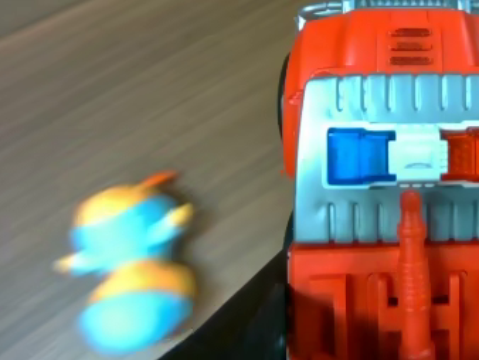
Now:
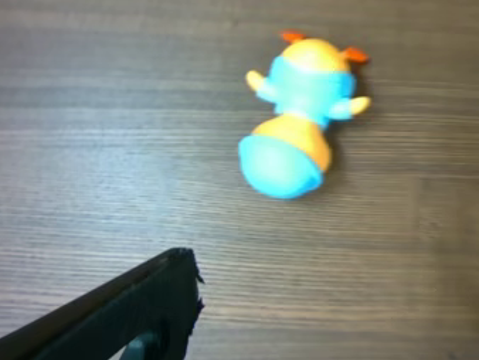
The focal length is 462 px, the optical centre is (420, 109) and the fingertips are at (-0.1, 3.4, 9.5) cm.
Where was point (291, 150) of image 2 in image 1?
[126, 298]
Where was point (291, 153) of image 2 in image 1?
[128, 301]
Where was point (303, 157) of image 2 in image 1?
[144, 295]
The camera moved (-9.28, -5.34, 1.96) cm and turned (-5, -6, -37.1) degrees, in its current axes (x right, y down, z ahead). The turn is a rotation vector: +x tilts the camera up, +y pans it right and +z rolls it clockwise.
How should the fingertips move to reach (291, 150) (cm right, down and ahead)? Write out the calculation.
Match in image 1: (126, 298)
Lens distortion: small
With the camera's turn undone = (126, 298) rotated by (5, 6, 37.1) degrees = (154, 63)
Parallax in x = 154 - 291 = -137 px
Pixels from centre = 154 - 420 = -266 px
Depth = (focal length × move right - pixels from centre × move ahead) / parallax = (462 × (-9.28) - (-266) × 1.96) / (-137) = (-4287.36 - (-521.36)) / (-137) = -3766 / (-137) = 27.5 cm
Right of the camera = (x - centre x) × depth / focal length = (291 - 420) × 27.5 / 462 = -7.7 cm
Down from the camera = (y - centre y) × depth / focal length = (150 - 109) × 27.5 / 462 = 2.4 cm
Offset = (right, down, depth) - fingertips = (-7.7, 2.4, 27.5) - (-0.1, 3.4, 9.5) = (-7.6, -1.0, 18.0) cm
Between the fingers? no
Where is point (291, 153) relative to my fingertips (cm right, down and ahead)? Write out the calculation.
Match in image 1: (128, 301)
Lens distortion: small
With the camera's turn undone = (128, 301) rotated by (5, 6, 37.1) degrees = (153, 66)
Parallax in x = 153 - 291 = -138 px
Pixels from centre = 153 - 420 = -267 px
Depth = (focal length × move right - pixels from centre × move ahead) / parallax = (462 × (-9.28) - (-267) × 1.96) / (-138) = (-4287.36 - (-523.32)) / (-138) = -3764.04 / (-138) = 27.3 cm
Right of the camera = (x - centre x) × depth / focal length = (291 - 420) × 27.3 / 462 = -7.6 cm
Down from the camera = (y - centre y) × depth / focal length = (153 - 109) × 27.3 / 462 = 2.6 cm
Offset = (right, down, depth) - fingertips = (-7.6, 2.6, 27.3) - (-0.1, 3.4, 9.5) = (-7.5, -0.8, 17.8) cm
Between the fingers? no
